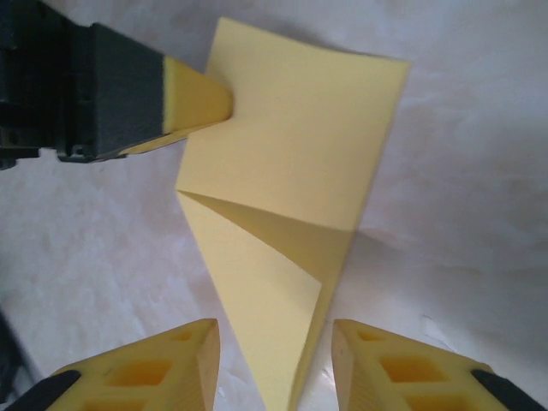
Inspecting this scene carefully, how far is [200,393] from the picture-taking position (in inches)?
2.92

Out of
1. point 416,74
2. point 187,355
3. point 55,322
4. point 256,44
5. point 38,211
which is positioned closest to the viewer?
point 187,355

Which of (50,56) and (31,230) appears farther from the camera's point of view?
(31,230)

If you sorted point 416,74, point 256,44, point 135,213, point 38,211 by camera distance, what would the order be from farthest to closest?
point 38,211, point 135,213, point 256,44, point 416,74

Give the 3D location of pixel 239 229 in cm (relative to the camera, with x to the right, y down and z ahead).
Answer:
(-1.8, 1.1, 17.2)

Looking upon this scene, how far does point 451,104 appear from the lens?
148 mm

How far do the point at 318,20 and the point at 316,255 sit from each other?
0.441 ft

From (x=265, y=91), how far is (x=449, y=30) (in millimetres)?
91

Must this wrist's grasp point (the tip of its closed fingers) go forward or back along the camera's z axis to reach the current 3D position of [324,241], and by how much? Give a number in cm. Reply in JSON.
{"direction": "forward", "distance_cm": 7.4}

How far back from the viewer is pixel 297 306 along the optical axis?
159 millimetres

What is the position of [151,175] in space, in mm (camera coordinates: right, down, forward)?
(-93, -25, 255)

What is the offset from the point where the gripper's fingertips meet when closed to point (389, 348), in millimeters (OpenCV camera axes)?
(24, -5, -21)

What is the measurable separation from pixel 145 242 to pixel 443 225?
7.82 inches

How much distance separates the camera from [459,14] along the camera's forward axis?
5.95 inches

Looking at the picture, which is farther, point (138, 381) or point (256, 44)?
point (256, 44)

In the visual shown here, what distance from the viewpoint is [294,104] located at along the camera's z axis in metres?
0.176

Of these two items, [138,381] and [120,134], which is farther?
[120,134]

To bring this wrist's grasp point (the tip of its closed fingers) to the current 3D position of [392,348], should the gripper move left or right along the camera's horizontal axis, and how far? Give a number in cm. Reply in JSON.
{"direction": "right", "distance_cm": 2.5}

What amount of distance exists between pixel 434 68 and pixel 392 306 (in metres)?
0.110

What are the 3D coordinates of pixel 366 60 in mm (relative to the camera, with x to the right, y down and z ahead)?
(47, -76, 171)

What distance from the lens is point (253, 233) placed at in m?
0.170

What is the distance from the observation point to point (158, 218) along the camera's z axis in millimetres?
244

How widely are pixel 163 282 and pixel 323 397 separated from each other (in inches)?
5.11

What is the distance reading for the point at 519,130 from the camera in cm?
13.3

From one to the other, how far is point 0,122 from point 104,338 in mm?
185

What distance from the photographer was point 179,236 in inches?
9.06

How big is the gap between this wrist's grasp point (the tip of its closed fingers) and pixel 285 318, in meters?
0.071
